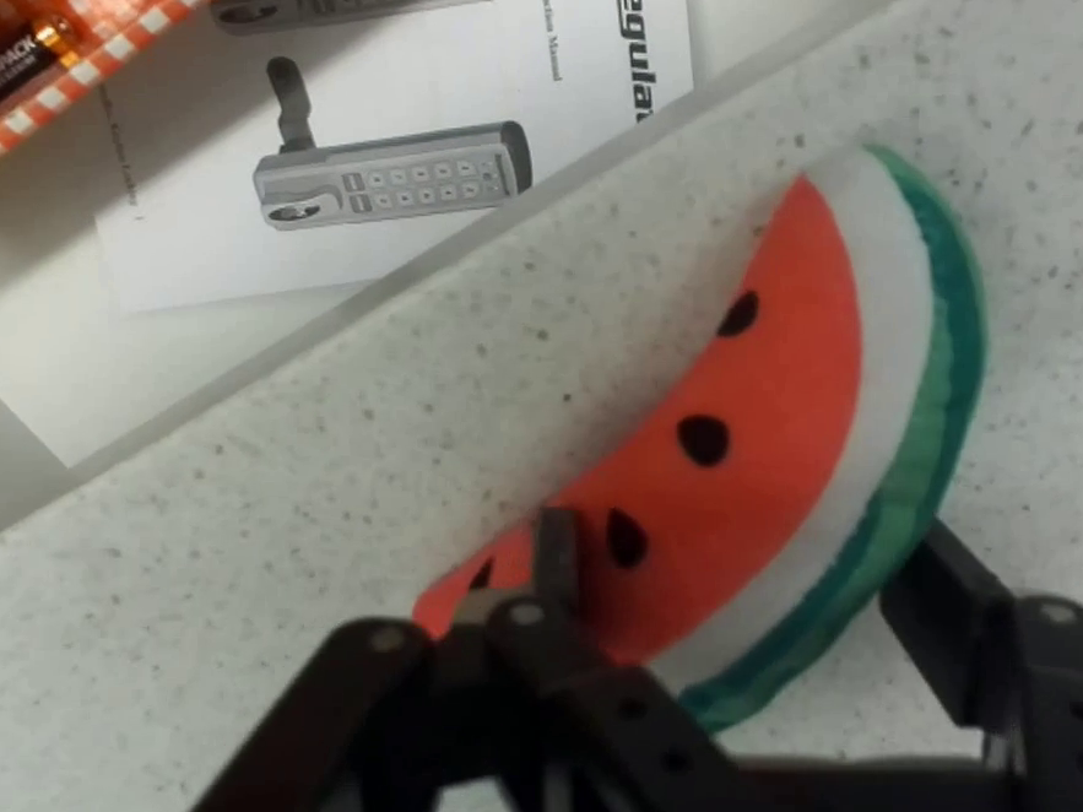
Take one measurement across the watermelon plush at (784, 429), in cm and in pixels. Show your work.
Real size ≈ 4.5 cm
Opposite edges: (698, 362), (921, 535)
Size in pixels = √((921 − 698)² + (535 − 362)²) = 282 px
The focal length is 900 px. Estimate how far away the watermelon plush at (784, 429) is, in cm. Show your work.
Depth = focal length × real size ÷ size in pixels = 900 × 4.5 ÷ 282 = 14.4 cm
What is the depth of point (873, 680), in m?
0.208
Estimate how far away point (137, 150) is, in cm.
30.7
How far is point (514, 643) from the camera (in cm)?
11.7
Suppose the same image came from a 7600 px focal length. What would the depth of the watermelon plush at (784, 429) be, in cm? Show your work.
Depth = focal length × real size ÷ size in pixels = 7600 × 4.5 ÷ 282 = 121.3 cm
